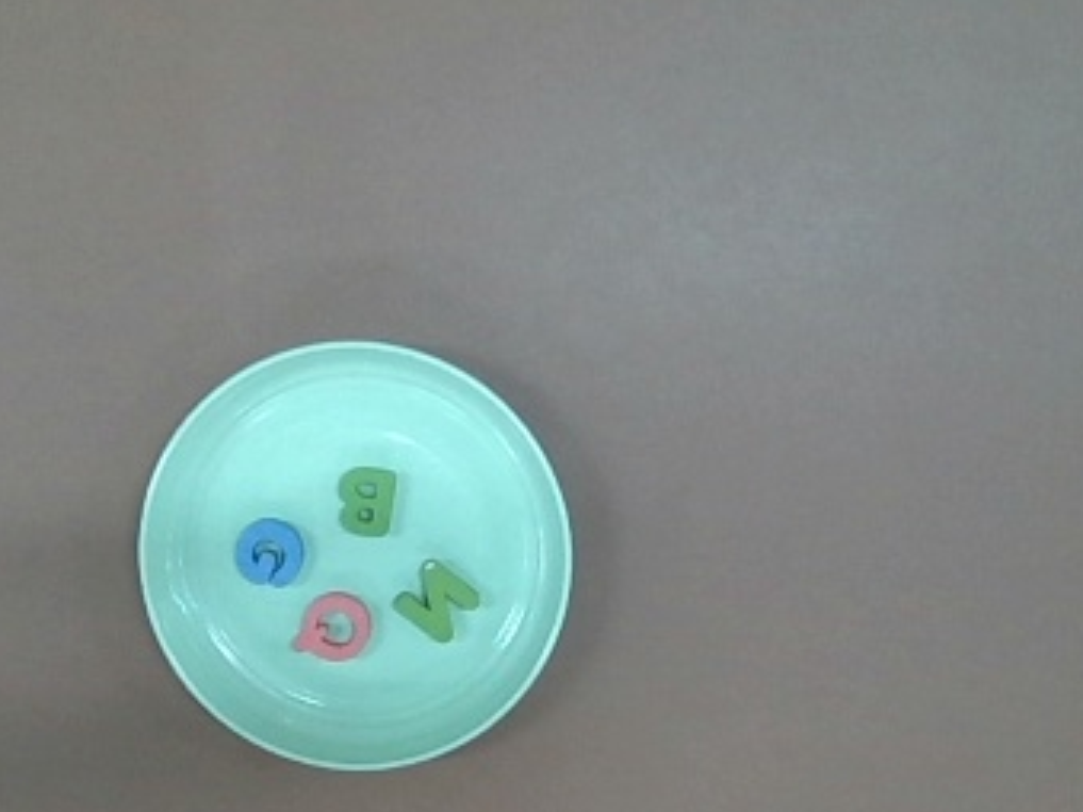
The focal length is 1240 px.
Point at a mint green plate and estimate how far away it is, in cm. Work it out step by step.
Position in the image: (353, 554)
Endpoints: (203, 403), (508, 708)
Apparent size = sqrt((508 - 203)^2 + (708 - 403)^2) = 431 px
Actual size: about 19.7 cm
Depth = focal length * actual size / apparent size = 1240 * 19.7 / 431 = 56.7 cm
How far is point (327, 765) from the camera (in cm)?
58.2
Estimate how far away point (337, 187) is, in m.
0.560
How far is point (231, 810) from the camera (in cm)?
61.6
